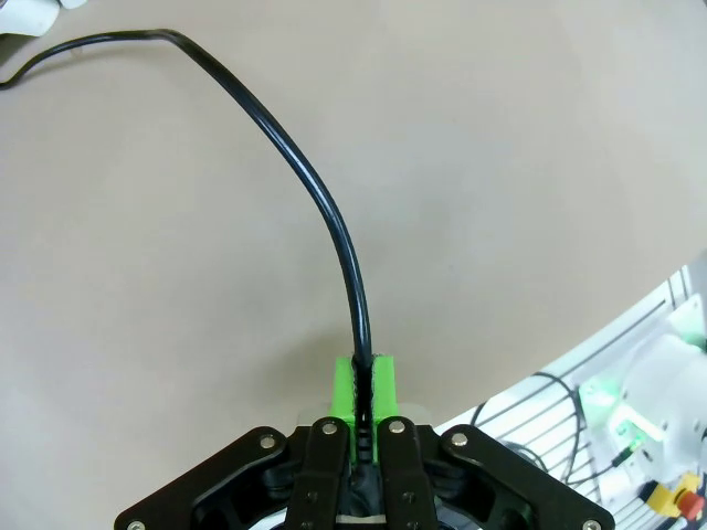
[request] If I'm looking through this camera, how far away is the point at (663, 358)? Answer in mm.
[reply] 384
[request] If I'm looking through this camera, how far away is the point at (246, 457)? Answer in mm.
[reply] 92
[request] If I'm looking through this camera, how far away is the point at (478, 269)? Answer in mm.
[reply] 244
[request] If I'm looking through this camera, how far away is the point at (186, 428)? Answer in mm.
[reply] 240
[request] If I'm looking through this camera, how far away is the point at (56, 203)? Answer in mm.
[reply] 221
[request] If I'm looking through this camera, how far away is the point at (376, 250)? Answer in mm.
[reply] 239
